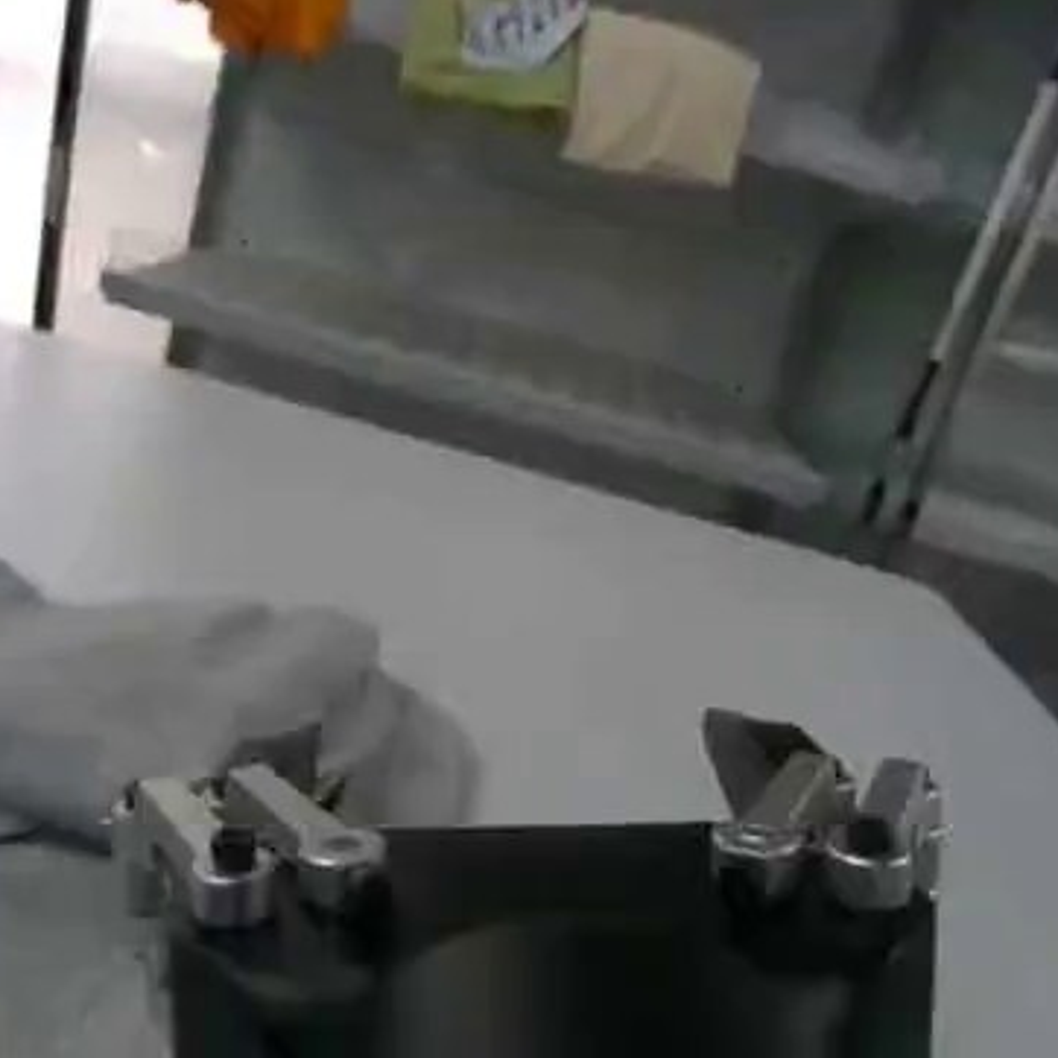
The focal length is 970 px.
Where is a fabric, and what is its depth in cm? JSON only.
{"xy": [670, 86], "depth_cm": 104.3}
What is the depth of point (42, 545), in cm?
37.6
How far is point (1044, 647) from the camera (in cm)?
159.1
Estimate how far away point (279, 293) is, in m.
1.27
